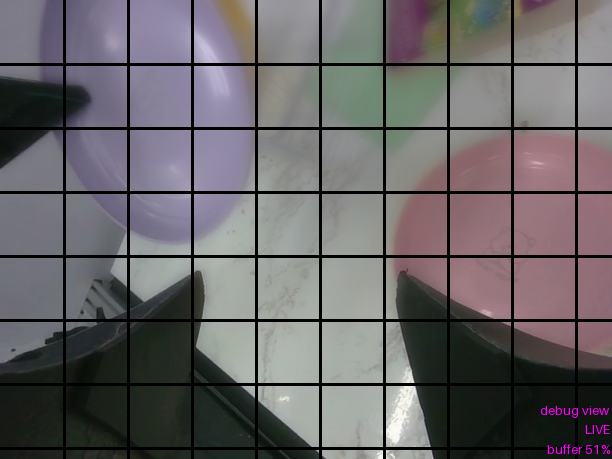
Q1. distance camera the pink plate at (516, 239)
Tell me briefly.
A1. Depth: 33.1 centimetres.

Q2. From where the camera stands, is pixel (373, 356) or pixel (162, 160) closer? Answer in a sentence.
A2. I'd say pixel (162, 160).

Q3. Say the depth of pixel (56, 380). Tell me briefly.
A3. 6.1 centimetres or so.

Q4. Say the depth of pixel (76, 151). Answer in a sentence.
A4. Pixel (76, 151) sits about 30.7 centimetres away.

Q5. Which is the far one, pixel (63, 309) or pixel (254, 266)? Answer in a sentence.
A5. It's pixel (63, 309).

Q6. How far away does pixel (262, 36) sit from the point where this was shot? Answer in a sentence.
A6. I'd estimate 67.8 centimetres.

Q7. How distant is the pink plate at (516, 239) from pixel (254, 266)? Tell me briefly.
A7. Somewhere around 33.0 centimetres.

